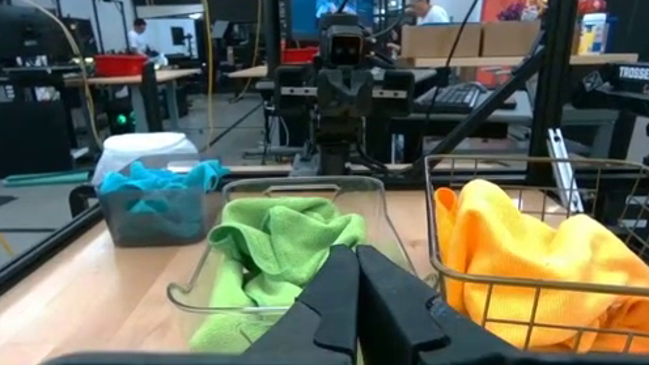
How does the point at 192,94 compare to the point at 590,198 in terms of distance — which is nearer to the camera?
the point at 590,198

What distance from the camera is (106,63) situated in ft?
14.774

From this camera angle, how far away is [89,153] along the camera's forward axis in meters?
4.655

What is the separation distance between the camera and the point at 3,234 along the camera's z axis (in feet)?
9.373

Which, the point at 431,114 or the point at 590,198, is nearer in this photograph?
the point at 590,198

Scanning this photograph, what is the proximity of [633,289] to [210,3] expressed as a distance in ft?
18.764

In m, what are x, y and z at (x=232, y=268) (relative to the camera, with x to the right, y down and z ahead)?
(-0.074, 0.069, 0.335)

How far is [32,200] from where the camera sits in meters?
3.552

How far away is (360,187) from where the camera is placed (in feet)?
1.530

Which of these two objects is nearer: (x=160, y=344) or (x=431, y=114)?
(x=160, y=344)

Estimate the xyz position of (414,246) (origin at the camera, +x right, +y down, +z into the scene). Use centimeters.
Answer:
(11.6, 8.4, 54.9)

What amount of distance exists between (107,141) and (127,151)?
0.216 meters

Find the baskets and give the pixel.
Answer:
[301, 255]

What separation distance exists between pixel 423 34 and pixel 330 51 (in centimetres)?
169.7

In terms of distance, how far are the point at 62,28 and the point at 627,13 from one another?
475.1 centimetres

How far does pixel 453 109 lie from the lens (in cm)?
113.1

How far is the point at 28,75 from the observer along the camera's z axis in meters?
3.987

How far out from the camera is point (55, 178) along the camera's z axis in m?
4.081
